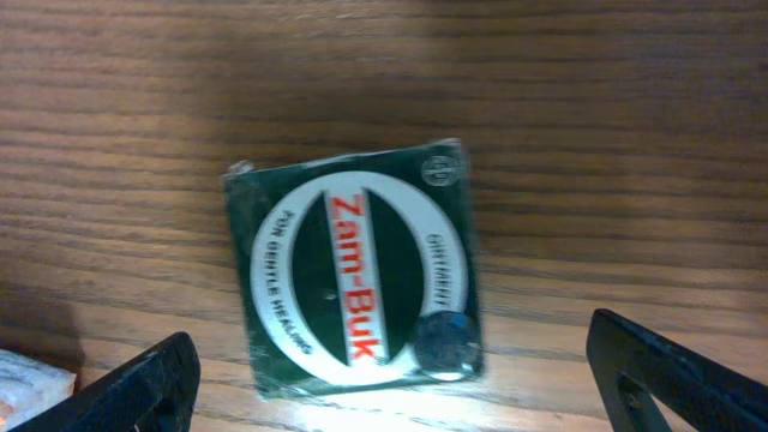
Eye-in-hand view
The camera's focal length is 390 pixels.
Can I get the width of the green packet @ (351, 222)?
Answer: 60 millimeters
Work out how far the green packet @ (351, 222) is from the camera's viewpoint.
Answer: 99 millimeters
